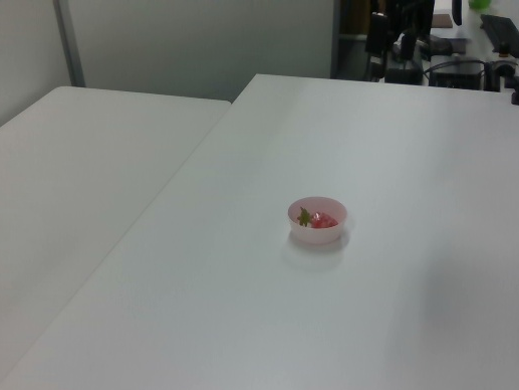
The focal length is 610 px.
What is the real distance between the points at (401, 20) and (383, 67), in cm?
7.2
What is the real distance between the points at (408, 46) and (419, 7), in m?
0.06
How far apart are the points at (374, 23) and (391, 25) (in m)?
0.04
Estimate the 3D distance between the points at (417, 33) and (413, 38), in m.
0.01
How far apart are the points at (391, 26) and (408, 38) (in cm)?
8.9
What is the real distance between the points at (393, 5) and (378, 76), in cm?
10.9
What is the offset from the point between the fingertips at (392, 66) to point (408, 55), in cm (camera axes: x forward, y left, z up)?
1.8, -3.2, 2.4
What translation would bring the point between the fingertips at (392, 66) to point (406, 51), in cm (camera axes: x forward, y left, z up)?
1.7, -2.8, 3.0
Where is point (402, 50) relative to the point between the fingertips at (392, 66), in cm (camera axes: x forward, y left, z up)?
2.1, -2.3, 3.3
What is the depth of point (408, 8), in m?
0.94
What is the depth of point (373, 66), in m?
0.96
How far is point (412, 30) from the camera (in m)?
0.99
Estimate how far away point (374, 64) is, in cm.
96.2
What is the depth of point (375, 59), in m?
0.96
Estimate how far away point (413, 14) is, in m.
0.95
